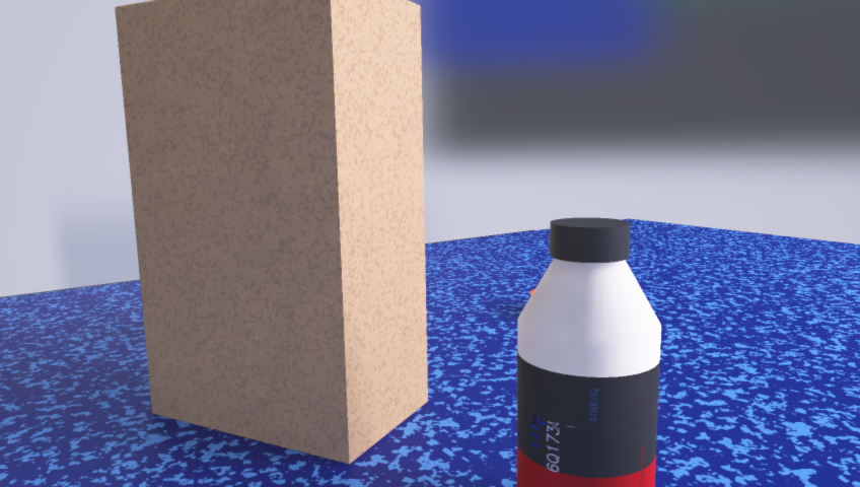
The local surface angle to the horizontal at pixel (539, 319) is 61 degrees.
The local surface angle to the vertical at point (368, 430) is 0 degrees.
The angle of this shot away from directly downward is 81 degrees.
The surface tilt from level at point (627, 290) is 60 degrees.
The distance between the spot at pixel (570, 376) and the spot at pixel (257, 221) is 0.178 m.
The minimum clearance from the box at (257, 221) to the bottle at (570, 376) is 0.091 m.
